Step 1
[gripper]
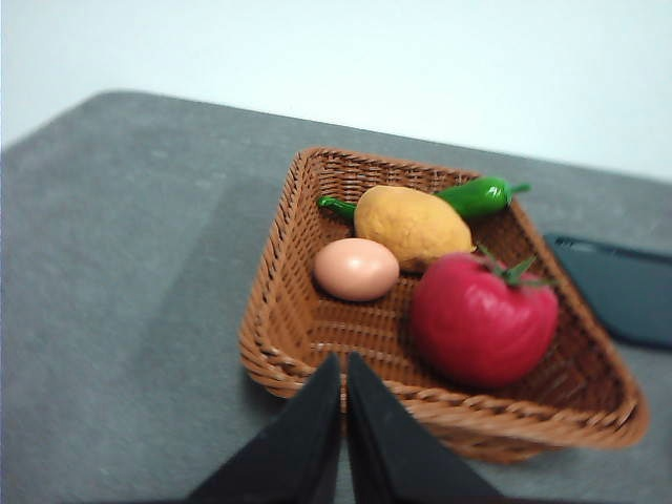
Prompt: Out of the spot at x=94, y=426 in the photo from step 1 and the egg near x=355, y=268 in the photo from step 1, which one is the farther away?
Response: the egg near x=355, y=268 in the photo from step 1

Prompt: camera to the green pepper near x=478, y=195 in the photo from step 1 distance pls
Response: About 39.8 centimetres.

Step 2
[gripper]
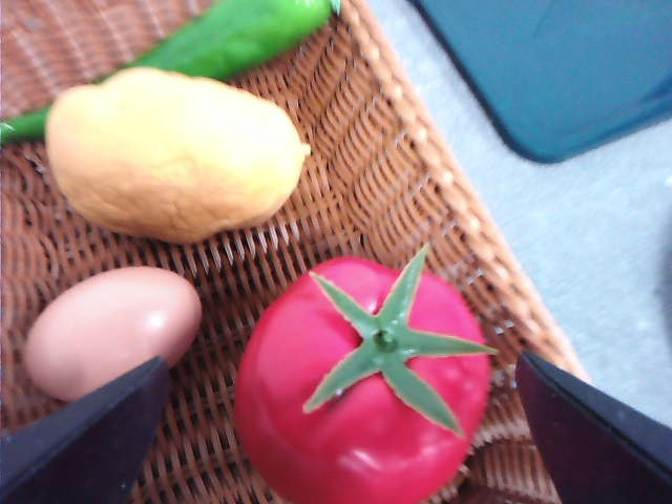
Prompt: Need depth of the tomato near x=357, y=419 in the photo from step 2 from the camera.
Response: 12.6 centimetres or so.

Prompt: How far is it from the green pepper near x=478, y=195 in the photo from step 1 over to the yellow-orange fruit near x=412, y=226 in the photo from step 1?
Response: About 8.7 centimetres.

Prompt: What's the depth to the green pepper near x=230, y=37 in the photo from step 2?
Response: Around 20.5 centimetres.

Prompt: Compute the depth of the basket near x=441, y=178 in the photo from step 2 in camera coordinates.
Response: Its depth is about 17.7 centimetres.

